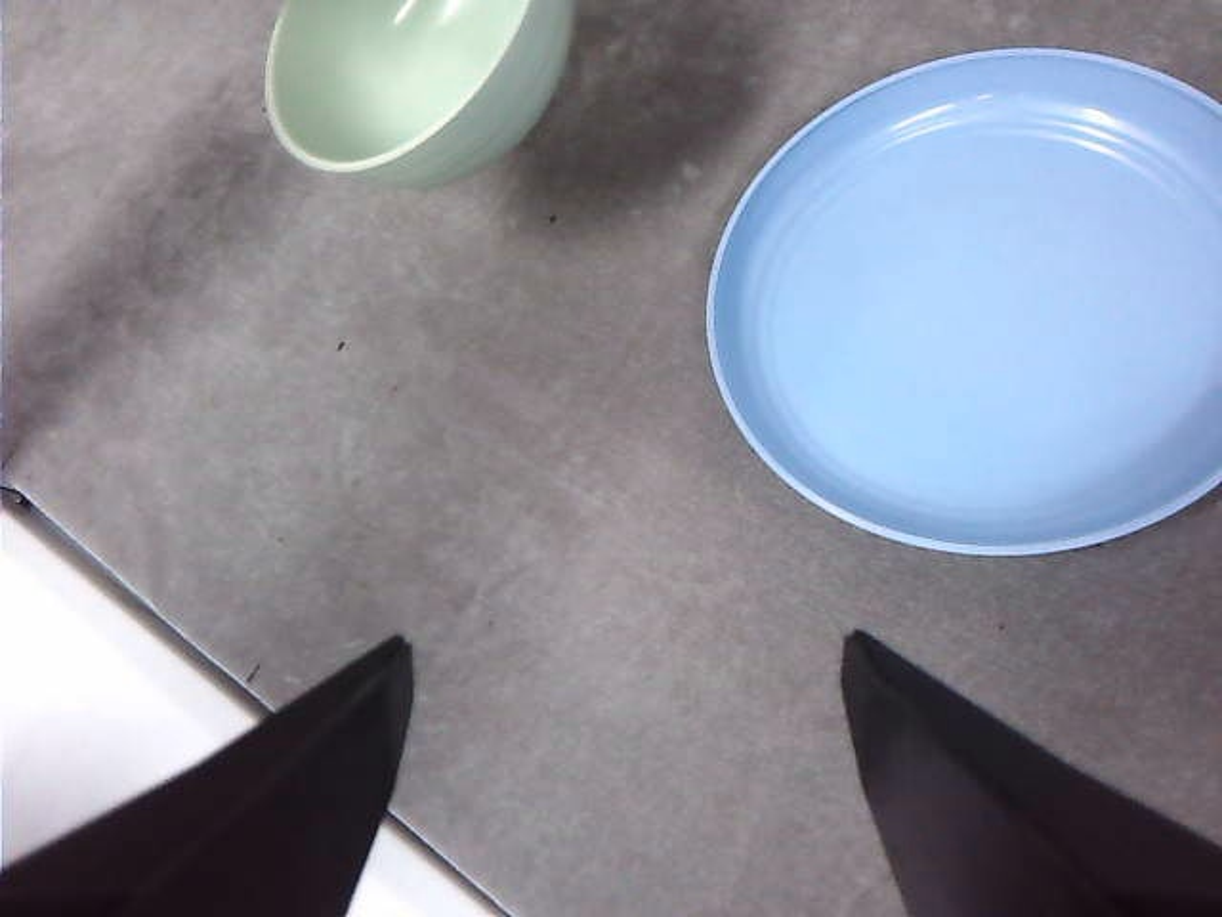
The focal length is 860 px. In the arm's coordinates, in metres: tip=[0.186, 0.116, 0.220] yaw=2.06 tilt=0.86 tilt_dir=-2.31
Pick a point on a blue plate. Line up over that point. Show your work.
Blue plate: at (974, 297)
Going straight down, the gripper lands at: (831, 770)
Offset right in the picture ≈ 0.070 m
Offset up in the picture ≈ 0.167 m
Picture right, in the arm's axes = (cos(yaw), sin(yaw)) = (cos(2.06), sin(2.06)) = (-0.470, 0.883)
Picture up, in the arm's axes = (-sin(yaw), cos(yaw)) = (-0.883, -0.470)
Move = offset right · picture right + offset up · picture up = 0.070 · (-0.470, 0.883) + 0.167 · (-0.883, -0.470) = (-0.180, -0.017) m
New position = tip + move = (0.186, 0.116) + (-0.180, -0.017) = (0.006, 0.099) m
Length of the move = √((-0.180)² + (-0.017)²) = 0.181 m
Lined up already (within 0.02 m)? 0.181 ≥ 0.02, so no
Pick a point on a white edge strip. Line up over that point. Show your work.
White edge strip: at (115, 707)
Going straight down, the gripper lands at: (831, 770)
Offset right in the picture ≈ -0.316 m
Offset up in the picture ≈ 0.030 m
Picture right, in the arm's axes = (cos(yaw), sin(yaw)) = (cos(2.06), sin(2.06)) = (-0.470, 0.883)
Picture up, in the arm's axes = (-sin(yaw), cos(yaw)) = (-0.883, -0.470)
Move = offset right · picture right + offset up · picture up = -0.316 · (-0.470, 0.883) + 0.030 · (-0.883, -0.470) = (0.122, -0.293) m
New position = tip + move = (0.186, 0.116) + (0.122, -0.293) = (0.308, -0.177) m
Length of the move = √(0.122² + (-0.293)²) = 0.317 m
Lined up already (within 0.02 m)? 0.317 ≥ 0.02, so no
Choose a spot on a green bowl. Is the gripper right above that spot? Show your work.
Green bowl: at (411, 77)
Going straight down, the gripper lands at: (831, 770)
Offset right in the picture ≈ -0.155 m
Offset up in the picture ≈ 0.297 m
Picture right, in the arm's axes = (cos(yaw), sin(yaw)) = (cos(2.06), sin(2.06)) = (-0.470, 0.883)
Picture up, in the arm's axes = (-sin(yaw), cos(yaw)) = (-0.883, -0.470)
Move = offset right · picture right + offset up · picture up = -0.155 · (-0.470, 0.883) + 0.297 · (-0.883, -0.470) = (-0.189, -0.276) m
New position = tip + move = (0.186, 0.116) + (-0.189, -0.276) = (-0.003, -0.160) m
Length of the move = √((-0.189)² + (-0.276)²) = 0.335 m
Lined up (within 0.02 m)? 0.335 ≥ 0.02, so no
